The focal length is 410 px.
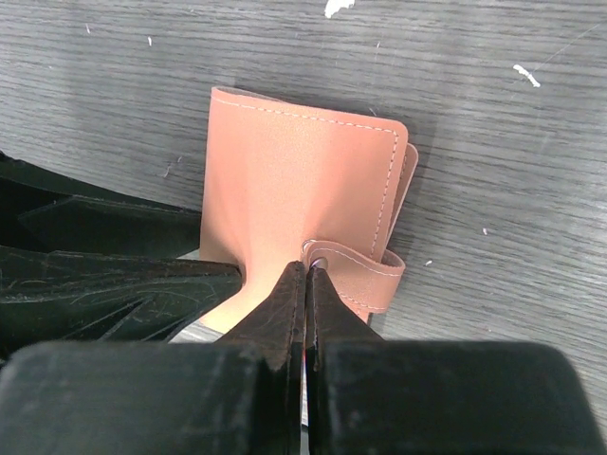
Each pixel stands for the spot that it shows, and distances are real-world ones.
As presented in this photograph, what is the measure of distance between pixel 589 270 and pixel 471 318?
43 mm

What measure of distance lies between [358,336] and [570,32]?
0.347 feet

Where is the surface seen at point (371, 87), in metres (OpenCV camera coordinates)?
(0.024, -0.048, 0.141)

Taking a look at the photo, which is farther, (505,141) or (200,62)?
(200,62)

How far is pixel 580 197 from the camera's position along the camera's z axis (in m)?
0.126

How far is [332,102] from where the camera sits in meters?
0.149

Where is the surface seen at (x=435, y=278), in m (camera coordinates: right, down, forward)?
(0.050, 0.019, 0.154)

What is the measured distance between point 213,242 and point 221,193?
2.2 centimetres

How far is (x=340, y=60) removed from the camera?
0.468 ft

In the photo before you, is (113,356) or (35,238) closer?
(113,356)

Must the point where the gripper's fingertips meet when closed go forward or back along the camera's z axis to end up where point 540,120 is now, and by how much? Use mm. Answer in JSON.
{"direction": "back", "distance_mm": 26}

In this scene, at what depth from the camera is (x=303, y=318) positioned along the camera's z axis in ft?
0.312

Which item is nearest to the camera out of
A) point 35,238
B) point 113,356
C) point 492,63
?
point 113,356

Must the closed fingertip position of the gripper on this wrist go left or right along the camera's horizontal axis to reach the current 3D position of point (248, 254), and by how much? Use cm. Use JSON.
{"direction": "left", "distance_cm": 2.3}

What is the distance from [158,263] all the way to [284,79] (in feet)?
0.265

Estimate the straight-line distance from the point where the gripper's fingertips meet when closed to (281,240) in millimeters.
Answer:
17

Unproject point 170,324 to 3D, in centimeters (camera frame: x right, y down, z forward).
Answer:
(-5.1, 3.7, 15.9)

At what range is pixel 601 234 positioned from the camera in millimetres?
127

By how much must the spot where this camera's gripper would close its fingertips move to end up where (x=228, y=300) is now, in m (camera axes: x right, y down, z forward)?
(-0.034, 0.014, 0.029)

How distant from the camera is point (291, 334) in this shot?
8.3 cm

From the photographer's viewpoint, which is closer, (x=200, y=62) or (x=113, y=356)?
(x=113, y=356)

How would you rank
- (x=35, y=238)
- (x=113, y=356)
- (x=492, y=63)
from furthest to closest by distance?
1. (x=35, y=238)
2. (x=492, y=63)
3. (x=113, y=356)

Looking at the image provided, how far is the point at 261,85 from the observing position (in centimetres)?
15.8

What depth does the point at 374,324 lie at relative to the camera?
172mm

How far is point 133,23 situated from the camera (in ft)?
0.566

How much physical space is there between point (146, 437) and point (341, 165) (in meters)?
0.117
